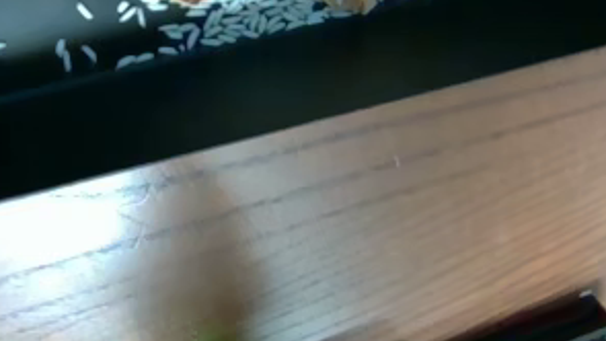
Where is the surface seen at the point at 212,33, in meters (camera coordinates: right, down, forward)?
(-0.029, -0.043, 0.207)

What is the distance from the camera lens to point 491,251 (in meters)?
0.318

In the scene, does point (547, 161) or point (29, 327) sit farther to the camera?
point (547, 161)

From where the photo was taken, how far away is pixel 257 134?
18.6cm

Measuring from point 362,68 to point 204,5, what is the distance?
5.2 cm

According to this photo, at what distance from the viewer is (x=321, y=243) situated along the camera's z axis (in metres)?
0.281

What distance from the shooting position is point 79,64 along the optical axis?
19.9cm

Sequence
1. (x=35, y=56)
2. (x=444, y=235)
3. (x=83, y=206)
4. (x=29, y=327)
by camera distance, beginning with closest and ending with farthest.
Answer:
(x=35, y=56)
(x=83, y=206)
(x=29, y=327)
(x=444, y=235)

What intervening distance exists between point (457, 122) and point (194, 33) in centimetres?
11.3

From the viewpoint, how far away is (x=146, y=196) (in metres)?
0.238

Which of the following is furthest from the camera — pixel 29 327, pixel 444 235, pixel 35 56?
pixel 444 235

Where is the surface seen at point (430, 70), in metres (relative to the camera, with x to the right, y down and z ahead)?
(0.037, -0.030, 0.203)

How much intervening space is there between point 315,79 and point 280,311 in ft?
0.429

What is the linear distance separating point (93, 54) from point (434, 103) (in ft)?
0.417

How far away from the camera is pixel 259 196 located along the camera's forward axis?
0.255 meters

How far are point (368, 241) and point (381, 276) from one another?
0.080 ft

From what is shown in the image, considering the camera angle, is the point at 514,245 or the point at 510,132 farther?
the point at 514,245

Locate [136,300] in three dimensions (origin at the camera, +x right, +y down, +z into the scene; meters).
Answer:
(-0.068, 0.053, 0.266)

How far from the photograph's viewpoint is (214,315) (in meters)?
0.285

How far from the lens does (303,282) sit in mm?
290

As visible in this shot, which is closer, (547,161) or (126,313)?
(126,313)

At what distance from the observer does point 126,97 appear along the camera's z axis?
0.653 feet

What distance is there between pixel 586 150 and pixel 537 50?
10.8 centimetres
